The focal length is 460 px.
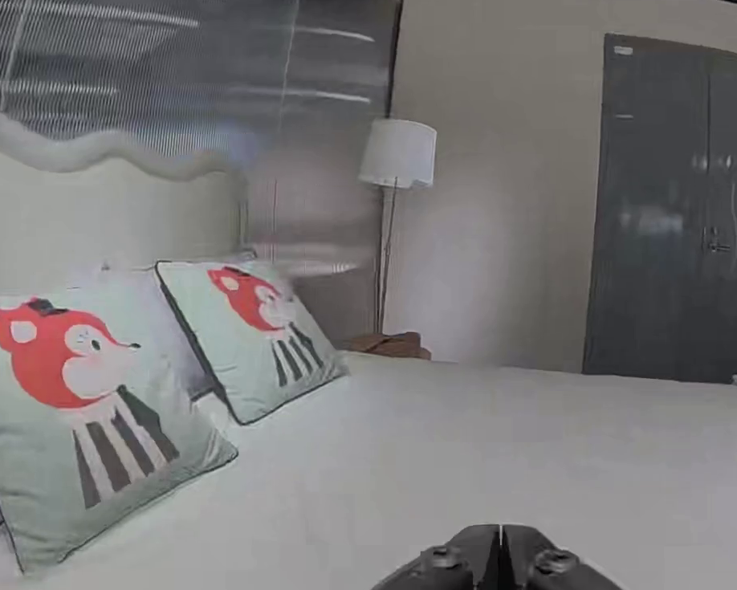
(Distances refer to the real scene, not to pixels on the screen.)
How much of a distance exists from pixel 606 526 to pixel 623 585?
0.120 m

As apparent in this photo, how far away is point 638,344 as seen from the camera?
2473mm

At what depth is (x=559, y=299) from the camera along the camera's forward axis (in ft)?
8.690

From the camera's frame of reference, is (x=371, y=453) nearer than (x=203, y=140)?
Yes

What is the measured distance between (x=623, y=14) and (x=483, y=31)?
3.065 feet

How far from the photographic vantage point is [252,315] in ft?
3.450

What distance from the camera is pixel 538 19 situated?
2.533 meters

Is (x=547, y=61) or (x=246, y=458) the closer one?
(x=246, y=458)

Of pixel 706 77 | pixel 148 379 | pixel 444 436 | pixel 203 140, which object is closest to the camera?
pixel 148 379

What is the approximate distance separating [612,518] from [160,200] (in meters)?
1.327

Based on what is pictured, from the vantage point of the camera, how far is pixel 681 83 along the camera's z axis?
2207 millimetres

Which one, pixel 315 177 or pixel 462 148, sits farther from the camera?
pixel 462 148

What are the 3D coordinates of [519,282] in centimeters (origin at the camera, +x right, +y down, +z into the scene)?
(93.4, -8.3, 273.3)

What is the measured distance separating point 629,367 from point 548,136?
156.8 centimetres

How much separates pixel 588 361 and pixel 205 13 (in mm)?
2720

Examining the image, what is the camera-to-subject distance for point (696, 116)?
2.192 meters

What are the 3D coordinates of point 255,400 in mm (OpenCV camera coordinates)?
(-244, 211, 940)

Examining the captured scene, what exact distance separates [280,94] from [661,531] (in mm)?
2002

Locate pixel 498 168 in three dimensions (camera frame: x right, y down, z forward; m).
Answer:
(0.776, -0.805, 2.723)

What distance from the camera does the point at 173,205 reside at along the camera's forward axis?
129.6cm

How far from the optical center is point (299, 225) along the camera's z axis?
6.975ft

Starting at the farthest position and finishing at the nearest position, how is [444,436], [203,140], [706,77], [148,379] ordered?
[706,77] → [203,140] → [444,436] → [148,379]

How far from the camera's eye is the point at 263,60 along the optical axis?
5.662ft
